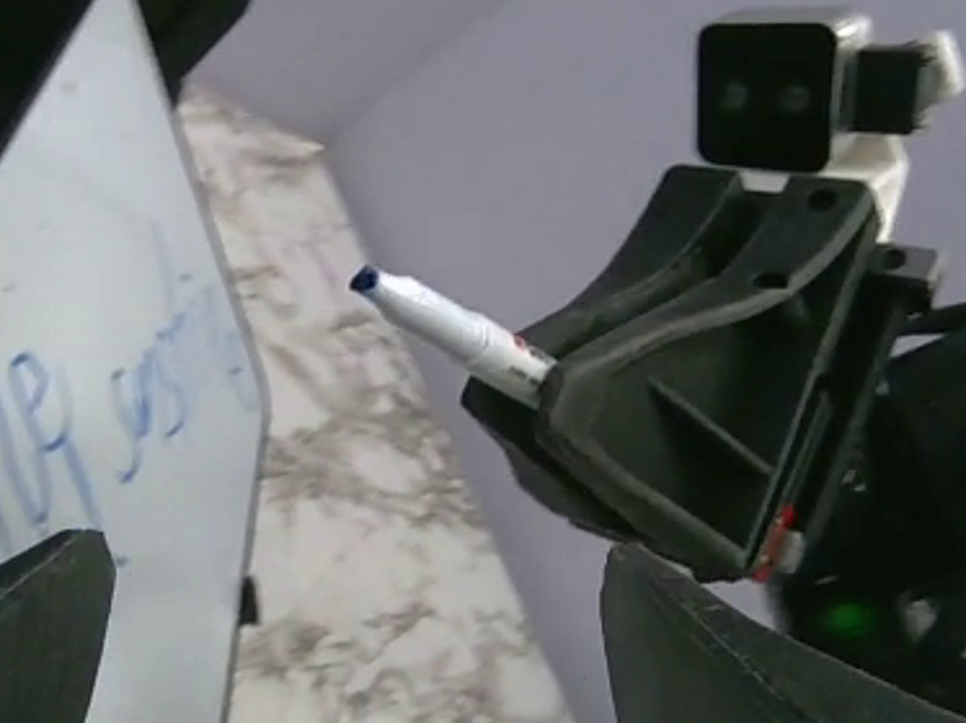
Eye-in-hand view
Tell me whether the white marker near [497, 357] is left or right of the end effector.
right

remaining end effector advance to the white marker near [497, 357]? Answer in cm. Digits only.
4.4

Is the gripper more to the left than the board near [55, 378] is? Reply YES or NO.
NO.

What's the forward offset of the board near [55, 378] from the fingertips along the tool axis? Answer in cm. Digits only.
17.7

